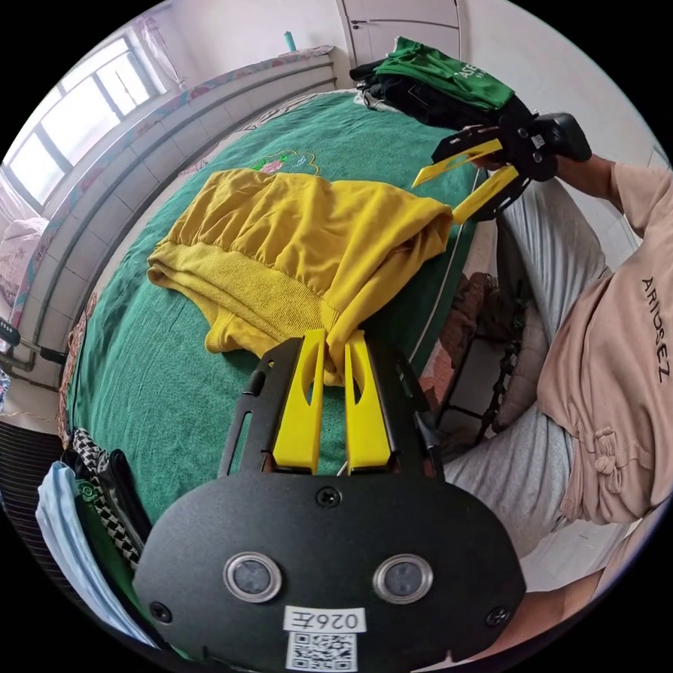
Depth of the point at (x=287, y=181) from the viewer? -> I'd estimate 10.9 inches.
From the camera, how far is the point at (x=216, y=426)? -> 8.4 inches.
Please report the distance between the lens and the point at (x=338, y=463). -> Its depth is about 7.0 inches.
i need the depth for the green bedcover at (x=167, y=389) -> 9.5 inches.
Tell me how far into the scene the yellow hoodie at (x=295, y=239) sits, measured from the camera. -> Looks like 8.8 inches.
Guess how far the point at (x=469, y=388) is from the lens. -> Somewhere near 19.7 inches.
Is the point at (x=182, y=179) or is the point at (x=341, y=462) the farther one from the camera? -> The more distant is the point at (x=182, y=179).
